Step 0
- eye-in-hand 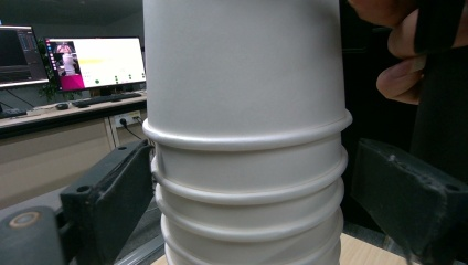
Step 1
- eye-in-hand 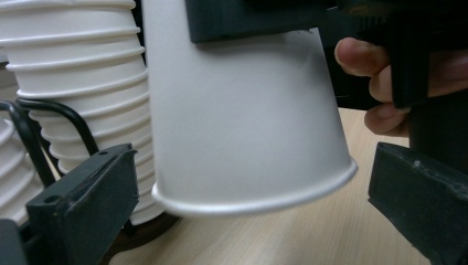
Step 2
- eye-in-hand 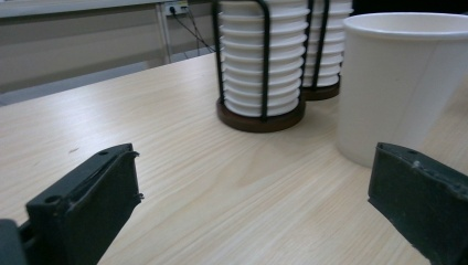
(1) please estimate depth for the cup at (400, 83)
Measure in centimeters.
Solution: 15.6 cm
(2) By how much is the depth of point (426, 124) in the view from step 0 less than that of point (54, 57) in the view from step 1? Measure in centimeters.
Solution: 3.0 cm
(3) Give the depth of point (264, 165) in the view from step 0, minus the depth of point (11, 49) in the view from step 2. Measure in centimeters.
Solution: -106.6 cm
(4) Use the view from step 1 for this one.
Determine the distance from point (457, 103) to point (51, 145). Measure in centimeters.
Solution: 22.0 cm
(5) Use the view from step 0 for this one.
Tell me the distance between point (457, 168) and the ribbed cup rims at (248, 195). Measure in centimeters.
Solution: 9.4 cm
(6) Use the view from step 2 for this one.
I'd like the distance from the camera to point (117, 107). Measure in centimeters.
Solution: 32.3 cm
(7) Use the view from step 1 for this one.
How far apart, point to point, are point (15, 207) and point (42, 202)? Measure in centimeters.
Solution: 8.8 cm
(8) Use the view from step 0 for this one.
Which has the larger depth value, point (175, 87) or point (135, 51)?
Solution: point (135, 51)
